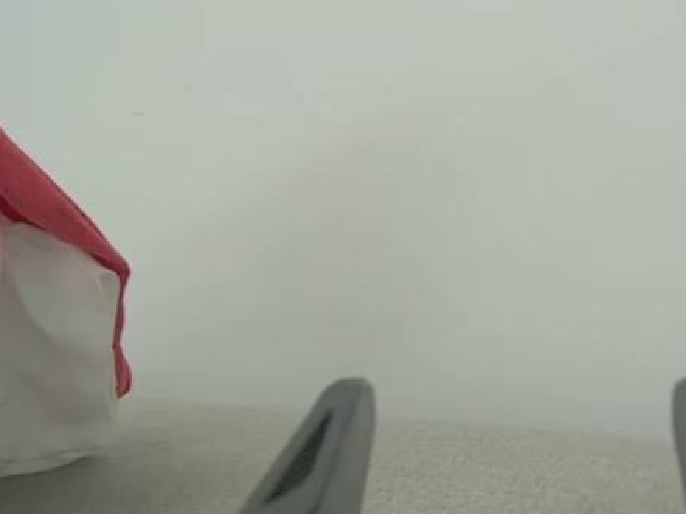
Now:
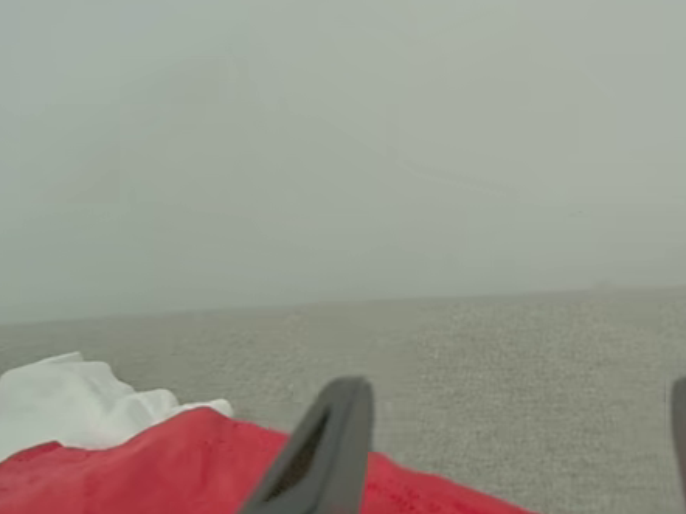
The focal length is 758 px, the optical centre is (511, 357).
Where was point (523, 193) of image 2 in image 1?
out of view
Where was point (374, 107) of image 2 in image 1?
[556, 219]
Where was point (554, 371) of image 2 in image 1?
out of view
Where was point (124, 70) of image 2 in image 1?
[314, 157]
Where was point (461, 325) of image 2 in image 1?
[647, 486]
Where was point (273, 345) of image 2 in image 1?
[440, 480]
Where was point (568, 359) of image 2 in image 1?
out of view
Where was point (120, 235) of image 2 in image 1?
[281, 313]
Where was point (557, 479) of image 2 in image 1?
out of view
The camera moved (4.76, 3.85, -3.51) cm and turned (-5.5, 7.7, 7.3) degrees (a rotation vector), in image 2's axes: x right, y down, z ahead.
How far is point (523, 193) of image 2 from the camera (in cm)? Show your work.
Same point in image 1: out of view, so can't triangulate
Depth ≈ 61.1 cm
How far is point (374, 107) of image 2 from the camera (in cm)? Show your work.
Same point in image 1: (556, 219)
Lens distortion: small
Corrected for the turn = (556, 219) rotated by (5.5, -7.7, -7.3) degrees = (431, 144)
Parallax in x = 431 - 374 = 57 px
Pixels from centre = 431 - 511 = -80 px
Depth = (focal length × move right - pixels from centre × move ahead) / parallax = (758 × 4.76 - (-80) × (-3.51)) / 57 = (3608.08 - 280.8) / 57 = 3327.28 / 57 = 58.4 cm
